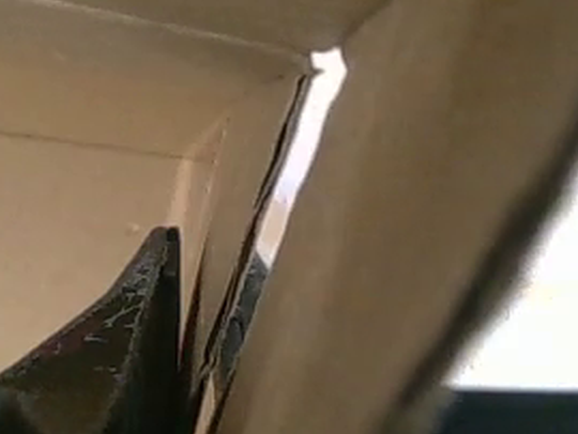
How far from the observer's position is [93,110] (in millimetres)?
237

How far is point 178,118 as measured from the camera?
9.20 inches

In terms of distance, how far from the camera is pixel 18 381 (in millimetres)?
82

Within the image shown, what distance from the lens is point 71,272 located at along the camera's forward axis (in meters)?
0.251

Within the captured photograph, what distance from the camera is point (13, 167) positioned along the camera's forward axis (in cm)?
25.2

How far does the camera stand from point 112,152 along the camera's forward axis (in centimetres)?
25.8
